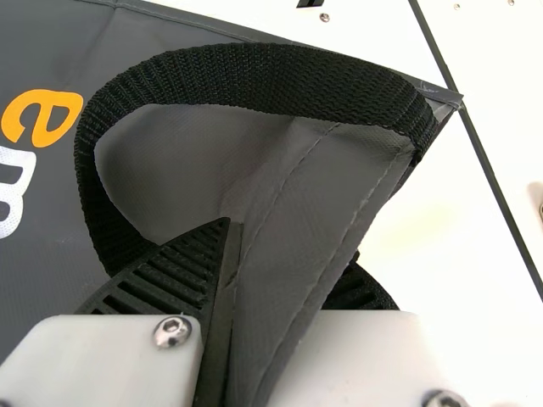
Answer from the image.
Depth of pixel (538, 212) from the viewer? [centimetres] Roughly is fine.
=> 48 cm.
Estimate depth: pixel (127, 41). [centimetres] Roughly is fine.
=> 33 cm.
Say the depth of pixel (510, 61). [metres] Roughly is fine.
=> 0.54 m.
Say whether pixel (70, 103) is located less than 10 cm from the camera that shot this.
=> No.
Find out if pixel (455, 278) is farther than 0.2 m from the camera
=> Yes.
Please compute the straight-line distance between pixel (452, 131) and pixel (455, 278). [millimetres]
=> 204 mm.
